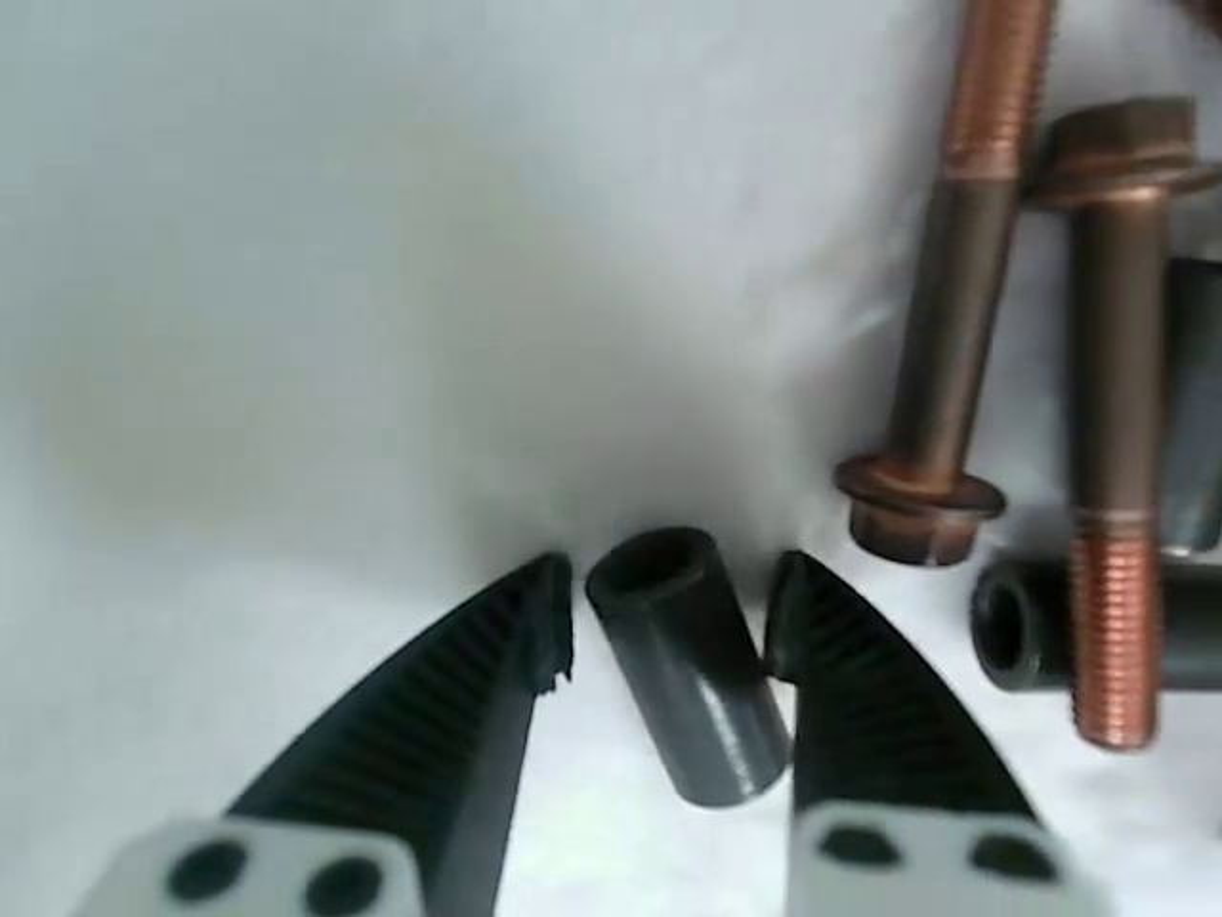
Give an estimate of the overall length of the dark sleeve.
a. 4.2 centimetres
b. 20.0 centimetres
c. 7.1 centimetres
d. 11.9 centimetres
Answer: a. 4.2 centimetres
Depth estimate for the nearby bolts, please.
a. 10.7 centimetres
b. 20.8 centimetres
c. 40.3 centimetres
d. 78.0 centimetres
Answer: a. 10.7 centimetres
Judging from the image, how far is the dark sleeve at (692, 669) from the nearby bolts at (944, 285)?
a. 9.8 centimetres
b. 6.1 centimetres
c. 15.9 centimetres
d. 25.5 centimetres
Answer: b. 6.1 centimetres
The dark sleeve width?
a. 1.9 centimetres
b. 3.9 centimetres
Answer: a. 1.9 centimetres
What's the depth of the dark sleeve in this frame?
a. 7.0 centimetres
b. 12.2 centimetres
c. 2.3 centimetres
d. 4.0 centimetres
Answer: b. 12.2 centimetres
